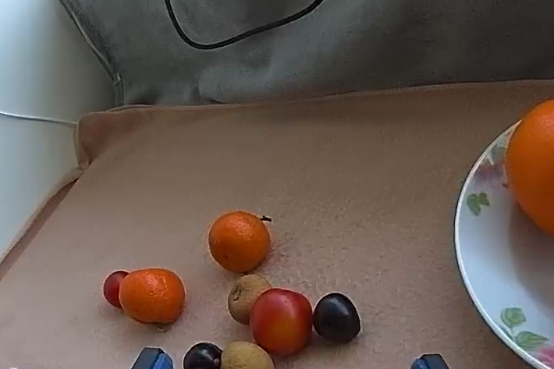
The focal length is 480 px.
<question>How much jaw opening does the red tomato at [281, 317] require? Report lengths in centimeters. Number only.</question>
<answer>3</answer>
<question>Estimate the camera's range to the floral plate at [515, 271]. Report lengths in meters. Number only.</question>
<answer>0.20</answer>
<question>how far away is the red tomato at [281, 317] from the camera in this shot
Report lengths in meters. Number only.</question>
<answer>0.23</answer>
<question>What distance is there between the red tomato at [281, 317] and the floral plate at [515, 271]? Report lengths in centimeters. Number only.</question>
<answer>11</answer>
